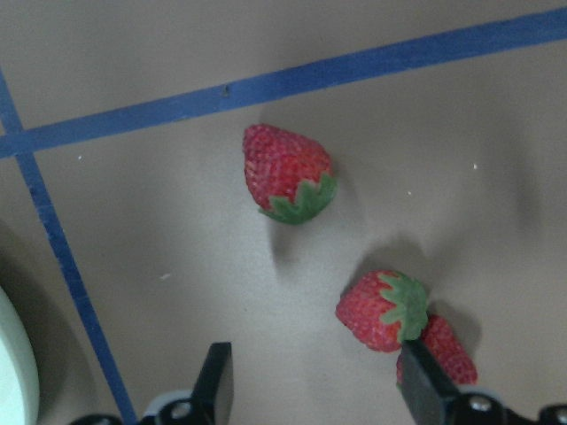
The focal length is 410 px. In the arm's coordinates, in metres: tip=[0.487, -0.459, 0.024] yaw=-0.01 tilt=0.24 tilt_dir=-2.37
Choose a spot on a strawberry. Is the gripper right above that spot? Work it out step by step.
Strawberry: at (290, 181)
Going straight down, the gripper lands at: (323, 322)
Error right in the picture ≈ -0.009 m
Error up in the picture ≈ 0.071 m
Picture right, in the arm's axes = (cos(yaw), sin(yaw)) = (cos(-0.01), sin(-0.01)) = (1.000, -0.010)
Picture up, in the arm's axes = (-sin(yaw), cos(yaw)) = (0.010, 1.000)
Move = error right × picture right + error up × picture up = -0.009 × (1.000, -0.010) + 0.071 × (0.010, 1.000) = (-0.008, 0.071) m
New position = tip + move = (0.487, -0.459) + (-0.008, 0.071) = (0.479, -0.388) m
Distance to move = √((-0.008)² + 0.071²) = 0.071 m
Lined up (within 0.02 m)? 0.071 ≥ 0.02, so no
